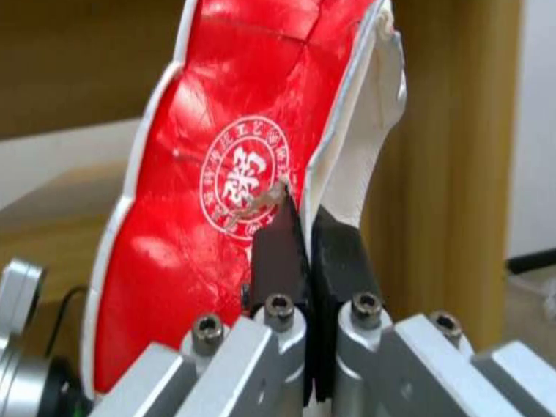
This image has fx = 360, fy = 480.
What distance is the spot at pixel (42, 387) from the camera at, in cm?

25.8 cm.

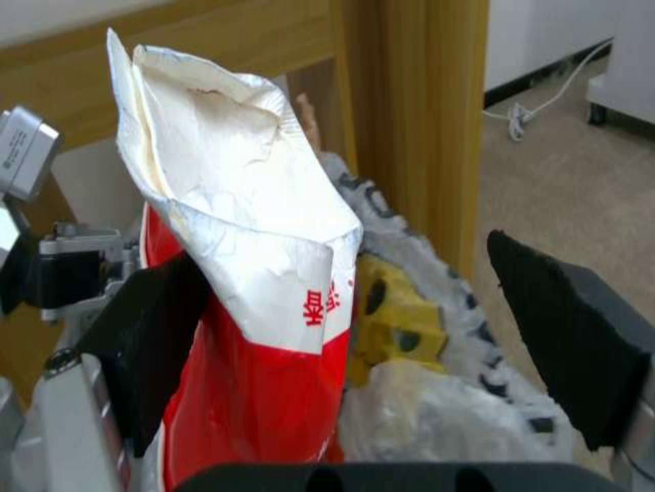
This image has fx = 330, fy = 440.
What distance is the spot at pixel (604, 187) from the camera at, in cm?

86.1 cm.

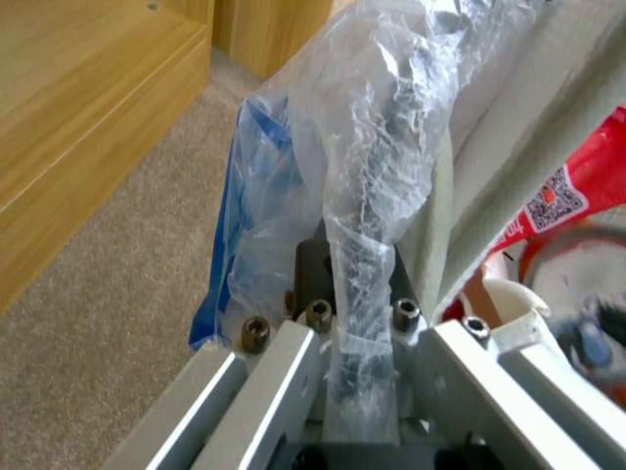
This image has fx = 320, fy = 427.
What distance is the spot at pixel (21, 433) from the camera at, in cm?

28.2 cm.

